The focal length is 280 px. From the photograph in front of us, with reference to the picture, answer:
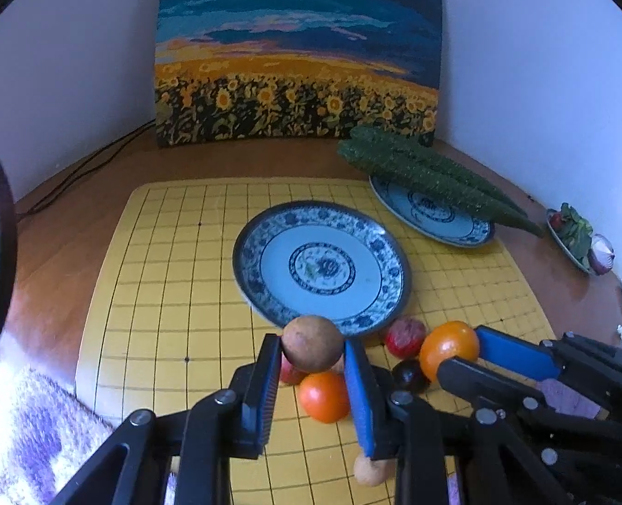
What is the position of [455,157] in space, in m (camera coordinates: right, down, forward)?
(0.294, -0.197, 0.502)

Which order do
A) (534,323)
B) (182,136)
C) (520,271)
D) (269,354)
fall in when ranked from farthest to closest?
(182,136) → (520,271) → (534,323) → (269,354)

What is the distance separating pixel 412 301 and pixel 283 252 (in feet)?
0.39

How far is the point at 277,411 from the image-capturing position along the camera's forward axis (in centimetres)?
15.6

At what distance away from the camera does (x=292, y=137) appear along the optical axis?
0.42 meters

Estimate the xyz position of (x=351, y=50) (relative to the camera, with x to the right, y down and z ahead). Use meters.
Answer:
(0.064, -0.326, 0.367)

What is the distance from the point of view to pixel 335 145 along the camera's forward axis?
425 mm

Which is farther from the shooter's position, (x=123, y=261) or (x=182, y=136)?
(x=182, y=136)

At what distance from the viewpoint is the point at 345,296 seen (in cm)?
22.0

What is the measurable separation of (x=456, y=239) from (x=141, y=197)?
0.36 meters

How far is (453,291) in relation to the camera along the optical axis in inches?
9.74

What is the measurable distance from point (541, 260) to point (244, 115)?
0.49m

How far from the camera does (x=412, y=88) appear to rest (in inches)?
16.82

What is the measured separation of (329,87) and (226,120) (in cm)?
16.7

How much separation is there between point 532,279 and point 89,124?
67.9cm

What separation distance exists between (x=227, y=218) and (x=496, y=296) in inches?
11.43

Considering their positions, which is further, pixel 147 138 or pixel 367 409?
pixel 147 138

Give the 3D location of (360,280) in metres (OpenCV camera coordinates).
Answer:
(0.042, 0.023, 0.234)

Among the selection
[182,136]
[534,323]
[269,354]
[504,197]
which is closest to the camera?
[269,354]

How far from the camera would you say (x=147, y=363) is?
0.16m

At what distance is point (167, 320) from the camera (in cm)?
18.6

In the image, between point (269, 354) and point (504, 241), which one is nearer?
point (269, 354)

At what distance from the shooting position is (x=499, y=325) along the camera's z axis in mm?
227
